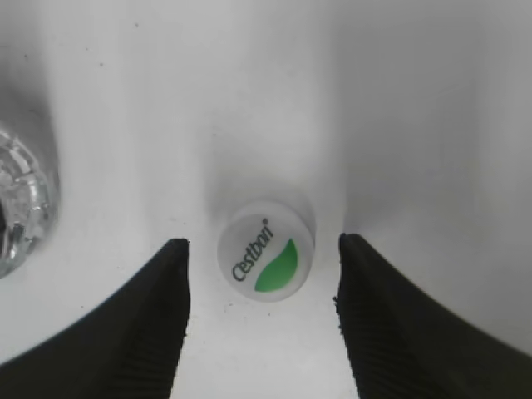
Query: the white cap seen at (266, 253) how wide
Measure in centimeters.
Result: 3.1 cm wide.
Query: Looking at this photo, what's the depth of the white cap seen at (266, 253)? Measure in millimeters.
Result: It's 128 mm away.
